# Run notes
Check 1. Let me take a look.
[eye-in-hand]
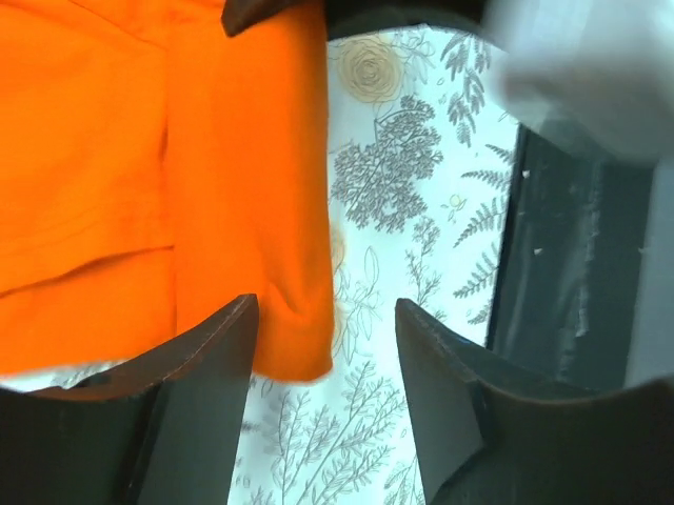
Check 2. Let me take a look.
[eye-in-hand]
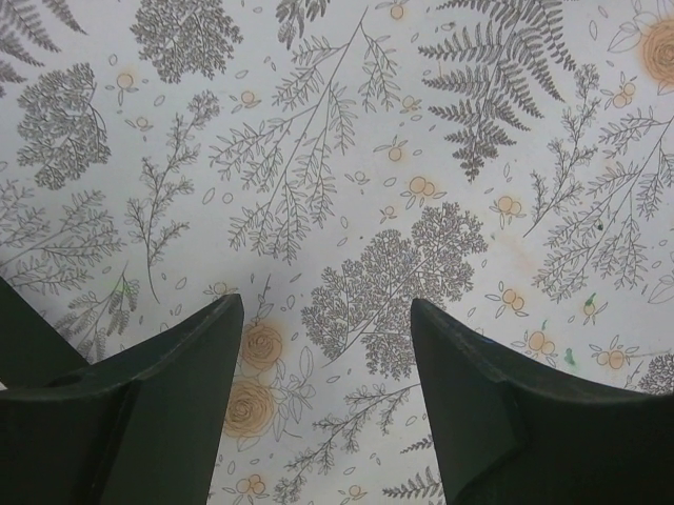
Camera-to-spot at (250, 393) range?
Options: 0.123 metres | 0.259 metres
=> 0.259 metres
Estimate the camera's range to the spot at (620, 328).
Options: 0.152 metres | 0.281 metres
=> 0.281 metres
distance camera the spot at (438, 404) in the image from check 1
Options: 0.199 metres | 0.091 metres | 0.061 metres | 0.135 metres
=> 0.091 metres
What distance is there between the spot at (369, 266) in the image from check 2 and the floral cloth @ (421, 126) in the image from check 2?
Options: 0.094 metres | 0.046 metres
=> 0.094 metres
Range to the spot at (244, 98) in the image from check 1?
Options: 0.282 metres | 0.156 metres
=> 0.156 metres
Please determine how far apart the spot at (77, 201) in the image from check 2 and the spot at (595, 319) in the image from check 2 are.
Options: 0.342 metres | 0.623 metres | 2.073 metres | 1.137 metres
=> 0.342 metres
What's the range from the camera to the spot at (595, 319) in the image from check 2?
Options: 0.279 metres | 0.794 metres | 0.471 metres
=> 0.279 metres
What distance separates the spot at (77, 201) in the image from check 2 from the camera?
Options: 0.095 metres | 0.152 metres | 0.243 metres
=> 0.243 metres
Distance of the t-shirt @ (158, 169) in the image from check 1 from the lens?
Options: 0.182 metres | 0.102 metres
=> 0.182 metres
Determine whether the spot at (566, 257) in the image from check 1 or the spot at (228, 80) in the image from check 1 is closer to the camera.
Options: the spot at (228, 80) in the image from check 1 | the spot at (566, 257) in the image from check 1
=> the spot at (228, 80) in the image from check 1
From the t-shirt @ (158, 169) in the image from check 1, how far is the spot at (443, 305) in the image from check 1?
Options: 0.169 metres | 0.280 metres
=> 0.169 metres
